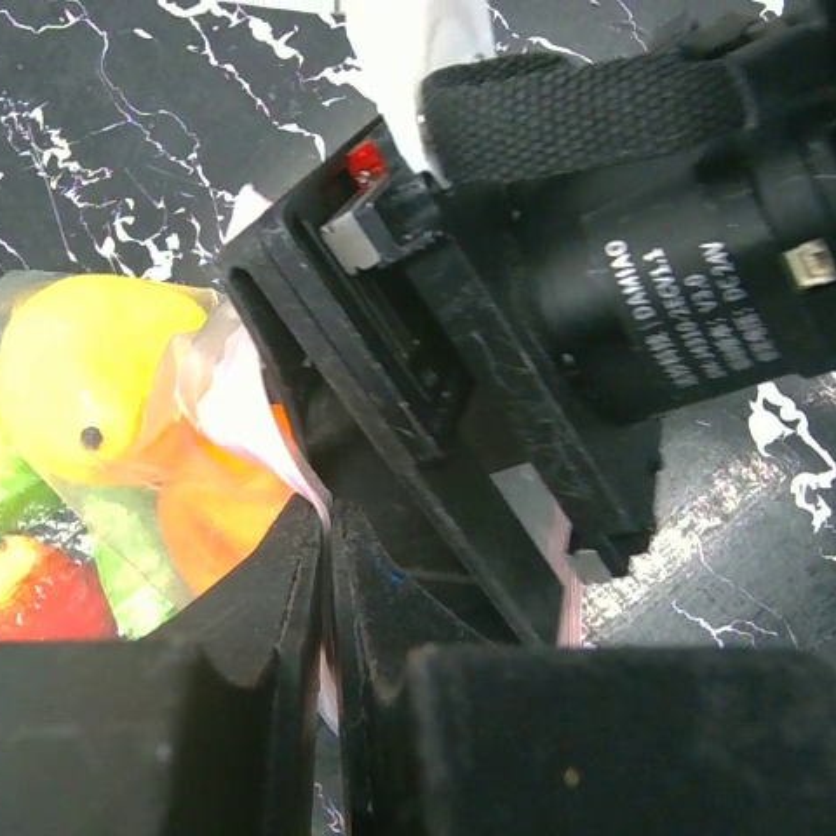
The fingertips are 190mm off the table.
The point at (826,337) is 209mm above the table.
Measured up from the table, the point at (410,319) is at 208mm.
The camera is 337mm above the table.
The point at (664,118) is 222mm above the table.
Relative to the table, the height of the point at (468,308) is 215mm.
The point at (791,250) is 218mm above the table.
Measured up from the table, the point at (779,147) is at 222mm.
